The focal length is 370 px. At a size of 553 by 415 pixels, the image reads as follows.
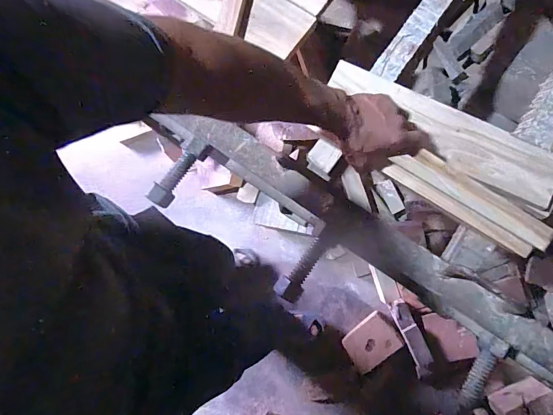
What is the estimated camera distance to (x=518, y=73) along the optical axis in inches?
40.63

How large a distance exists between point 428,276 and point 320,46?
1.030 meters

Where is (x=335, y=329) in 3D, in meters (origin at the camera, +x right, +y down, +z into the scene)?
(0.210, 0.422, 1.269)

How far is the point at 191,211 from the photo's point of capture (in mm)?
1486

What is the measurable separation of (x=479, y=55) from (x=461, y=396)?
1.164 metres

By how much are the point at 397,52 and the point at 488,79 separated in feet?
2.429

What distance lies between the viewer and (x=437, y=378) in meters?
1.136

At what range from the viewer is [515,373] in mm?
1105

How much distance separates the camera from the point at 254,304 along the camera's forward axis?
1.270 meters

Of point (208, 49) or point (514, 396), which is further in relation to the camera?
point (514, 396)

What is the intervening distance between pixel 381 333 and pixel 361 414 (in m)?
0.274

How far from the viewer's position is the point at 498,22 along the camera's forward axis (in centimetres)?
115.7

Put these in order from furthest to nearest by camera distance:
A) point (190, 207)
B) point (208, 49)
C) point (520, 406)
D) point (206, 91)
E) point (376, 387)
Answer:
1. point (190, 207)
2. point (376, 387)
3. point (520, 406)
4. point (206, 91)
5. point (208, 49)

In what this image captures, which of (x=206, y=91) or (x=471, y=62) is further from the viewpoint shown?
(x=471, y=62)

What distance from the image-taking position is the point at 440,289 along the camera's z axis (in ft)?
1.736

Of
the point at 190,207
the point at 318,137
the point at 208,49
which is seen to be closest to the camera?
the point at 208,49

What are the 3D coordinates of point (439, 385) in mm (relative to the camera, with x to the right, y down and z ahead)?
(528, 572, 1132)

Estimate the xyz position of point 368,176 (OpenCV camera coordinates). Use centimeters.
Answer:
(34.7, -11.5, 132.8)

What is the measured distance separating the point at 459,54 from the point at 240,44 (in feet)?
3.896

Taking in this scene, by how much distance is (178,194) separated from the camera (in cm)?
149.6

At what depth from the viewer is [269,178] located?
0.612 m

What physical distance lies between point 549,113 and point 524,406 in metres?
0.893

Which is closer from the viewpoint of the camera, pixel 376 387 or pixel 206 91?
pixel 206 91
